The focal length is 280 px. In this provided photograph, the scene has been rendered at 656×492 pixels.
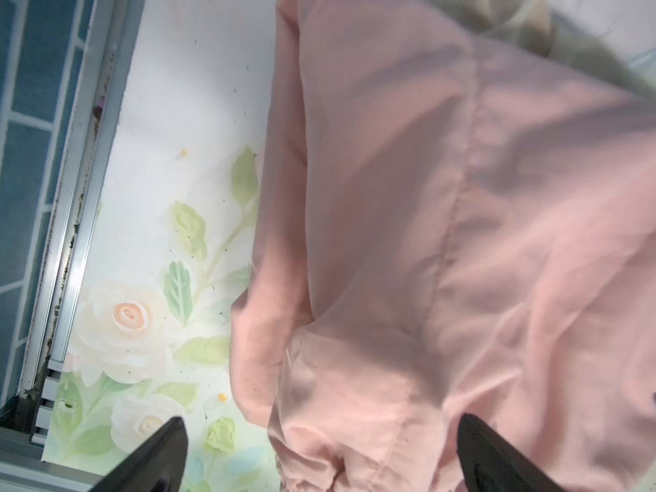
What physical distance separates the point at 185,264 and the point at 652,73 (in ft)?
1.278

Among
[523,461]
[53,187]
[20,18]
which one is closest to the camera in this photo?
[523,461]

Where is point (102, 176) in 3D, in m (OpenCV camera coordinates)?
(-0.167, -0.048, 0.204)

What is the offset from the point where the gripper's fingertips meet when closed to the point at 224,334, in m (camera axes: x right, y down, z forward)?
(-0.084, 0.012, 0.135)

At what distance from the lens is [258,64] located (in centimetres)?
20.0

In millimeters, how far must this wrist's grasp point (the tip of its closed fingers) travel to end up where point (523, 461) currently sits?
58

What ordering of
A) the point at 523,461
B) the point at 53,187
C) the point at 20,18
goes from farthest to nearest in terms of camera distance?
the point at 53,187 → the point at 20,18 → the point at 523,461

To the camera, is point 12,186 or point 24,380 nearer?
point 12,186

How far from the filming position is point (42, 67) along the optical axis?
0.198m

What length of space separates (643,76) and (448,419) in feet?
0.963

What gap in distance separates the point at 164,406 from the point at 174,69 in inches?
9.74

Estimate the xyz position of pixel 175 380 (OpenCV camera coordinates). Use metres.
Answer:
(-0.131, 0.108, 0.226)

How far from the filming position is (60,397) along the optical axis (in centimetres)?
21.8

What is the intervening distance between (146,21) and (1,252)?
0.198 meters

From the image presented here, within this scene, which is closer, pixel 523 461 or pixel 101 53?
pixel 523 461

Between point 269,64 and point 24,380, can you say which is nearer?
point 269,64

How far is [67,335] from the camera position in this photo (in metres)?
0.219

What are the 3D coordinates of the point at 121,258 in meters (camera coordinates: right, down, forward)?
(-0.159, 0.009, 0.208)

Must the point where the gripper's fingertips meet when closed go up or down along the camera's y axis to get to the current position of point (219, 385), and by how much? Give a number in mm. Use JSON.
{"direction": "down", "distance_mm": 56}

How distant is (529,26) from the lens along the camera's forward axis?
0.697ft

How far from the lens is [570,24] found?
0.218 meters

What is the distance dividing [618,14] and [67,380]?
0.503m

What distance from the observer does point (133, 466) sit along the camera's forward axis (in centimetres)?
6.6

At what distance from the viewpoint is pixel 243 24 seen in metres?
0.195

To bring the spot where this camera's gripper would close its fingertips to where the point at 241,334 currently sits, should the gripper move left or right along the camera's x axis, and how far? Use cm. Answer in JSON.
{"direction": "left", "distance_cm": 5.7}

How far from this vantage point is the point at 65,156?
21.5cm

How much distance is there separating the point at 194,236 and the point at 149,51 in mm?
118
